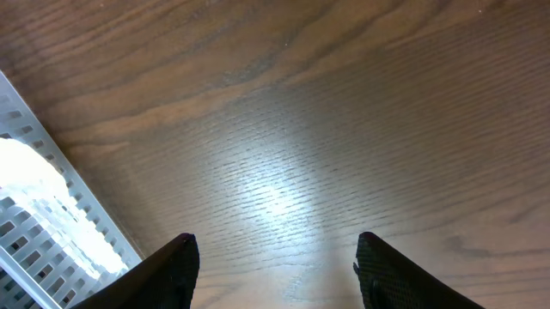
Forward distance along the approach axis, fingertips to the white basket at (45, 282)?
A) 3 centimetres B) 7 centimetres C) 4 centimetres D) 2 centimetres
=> B)
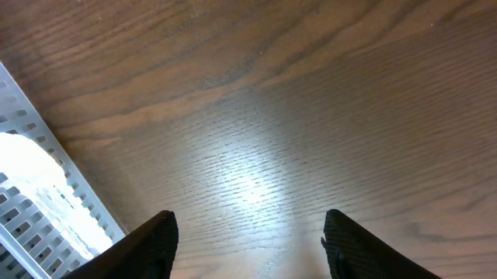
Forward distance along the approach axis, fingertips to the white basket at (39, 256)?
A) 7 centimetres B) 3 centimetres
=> A)
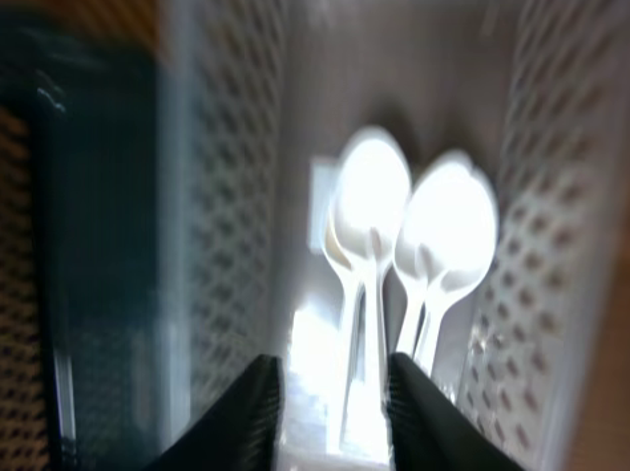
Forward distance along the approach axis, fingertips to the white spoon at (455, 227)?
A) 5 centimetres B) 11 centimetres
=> B)
